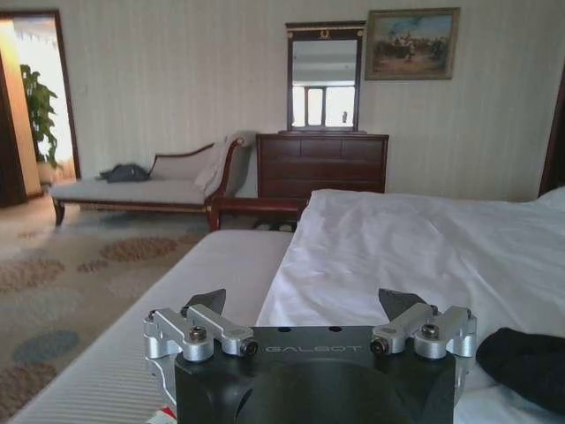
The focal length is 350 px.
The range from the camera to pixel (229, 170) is 2.94 meters.
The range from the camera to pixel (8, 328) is 1.64 meters.
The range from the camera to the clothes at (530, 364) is 0.43 meters.
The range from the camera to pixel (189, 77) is 3.48 meters.
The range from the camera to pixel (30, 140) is 4.28 meters.
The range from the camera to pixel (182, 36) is 3.39 meters.
